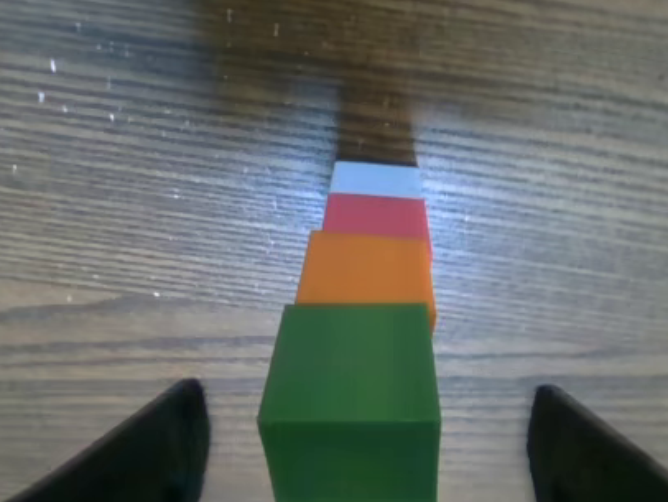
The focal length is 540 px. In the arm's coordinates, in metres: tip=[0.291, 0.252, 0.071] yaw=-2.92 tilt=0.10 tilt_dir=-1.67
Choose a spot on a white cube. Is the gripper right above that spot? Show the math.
White cube: at (377, 180)
Spot straight below the gripper: (369, 404)
Gap right in the picture: about 0.000 m
Gap up in the picture: about 0.014 m
Picture right, in the arm's axes = (cos(yaw), sin(yaw)) = (cos(-2.92), sin(-2.92)) = (-0.976, -0.220)
Picture up, in the arm's axes = (-sin(yaw), cos(yaw)) = (0.220, -0.976)
Move = gap right * picture right + gap up * picture up = 0.000 * (-0.976, -0.220) + 0.014 * (0.220, -0.976) = (0.003, -0.014) m
New position = tip + move = (0.291, 0.252) + (0.003, -0.014) = (0.294, 0.238) m
Length of the move = sqrt(0.003^2 + (-0.014)^2) = 0.014 m
Lined up (within 0.02 m)? 0.014 < 0.02, so yes
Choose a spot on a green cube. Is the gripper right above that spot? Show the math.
Green cube: at (351, 410)
Spot straight below the gripper: (369, 404)
Gap right in the picture: about -0.002 m
Gap up in the picture: about 0.016 m
Picture right, in the arm's axes = (cos(yaw), sin(yaw)) = (cos(-2.92), sin(-2.92)) = (-0.976, -0.220)
Picture up, in the arm's axes = (-sin(yaw), cos(yaw)) = (0.220, -0.976)
Move = gap right * picture right + gap up * picture up = -0.002 * (-0.976, -0.220) + 0.016 * (0.220, -0.976) = (0.005, -0.015) m
New position = tip + move = (0.291, 0.252) + (0.005, -0.015) = (0.296, 0.237) m
Length of the move = sqrt(0.005^2 + (-0.015)^2) = 0.016 m
Lined up (within 0.02 m)? 0.016 < 0.02, so yes
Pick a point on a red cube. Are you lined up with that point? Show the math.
Red cube: at (374, 218)
Spot straight below the gripper: (369, 404)
Gap right in the picture: about 0.000 m
Gap up in the picture: about 0.015 m
Picture right, in the arm's axes = (cos(yaw), sin(yaw)) = (cos(-2.92), sin(-2.92)) = (-0.976, -0.220)
Picture up, in the arm's axes = (-sin(yaw), cos(yaw)) = (0.220, -0.976)
Move = gap right * picture right + gap up * picture up = 0.000 * (-0.976, -0.220) + 0.015 * (0.220, -0.976) = (0.003, -0.015) m
New position = tip + move = (0.291, 0.252) + (0.003, -0.015) = (0.294, 0.237) m
Length of the move = sqrt(0.003^2 + (-0.015)^2) = 0.015 m
Lined up (within 0.02 m)? 0.015 < 0.02, so yes
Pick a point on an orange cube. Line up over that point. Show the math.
Orange cube: at (367, 270)
Spot straight below the gripper: (369, 404)
Gap right in the picture: about 0.000 m
Gap up in the picture: about 0.016 m
Picture right, in the arm's axes = (cos(yaw), sin(yaw)) = (cos(-2.92), sin(-2.92)) = (-0.976, -0.220)
Picture up, in the arm's axes = (-sin(yaw), cos(yaw)) = (0.220, -0.976)
Move = gap right * picture right + gap up * picture up = 0.000 * (-0.976, -0.220) + 0.016 * (0.220, -0.976) = (0.004, -0.016) m
New position = tip + move = (0.291, 0.252) + (0.004, -0.016) = (0.295, 0.236) m
Length of the move = sqrt(0.004^2 + (-0.016)^2) = 0.016 m
Lined up before the move (within 0.02 m)? 0.016 < 0.02, so yes
